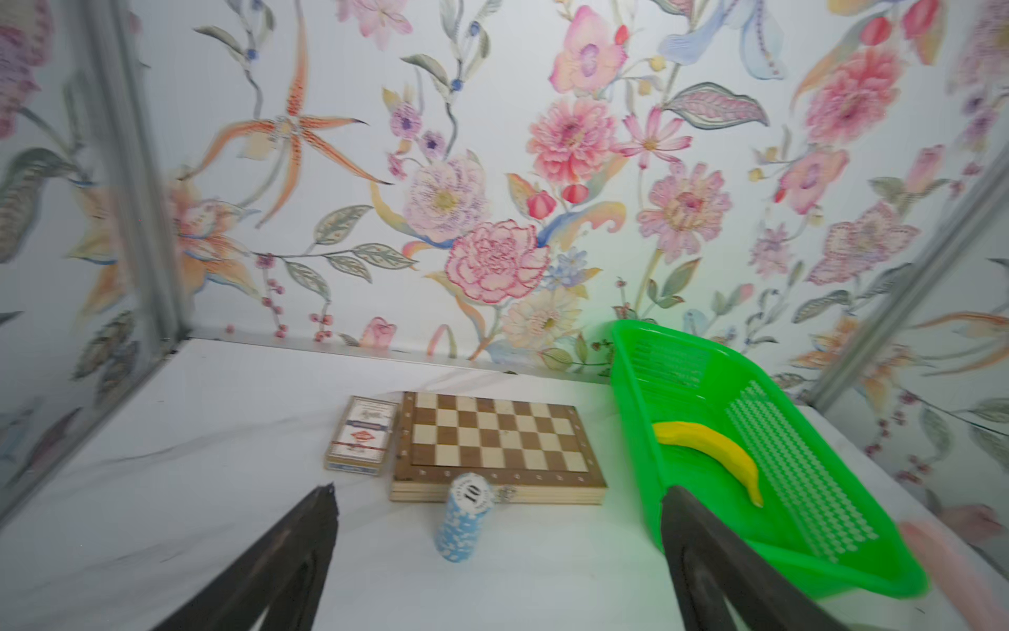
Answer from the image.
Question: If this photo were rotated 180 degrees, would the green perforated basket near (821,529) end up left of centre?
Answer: yes

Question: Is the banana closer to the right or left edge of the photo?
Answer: right

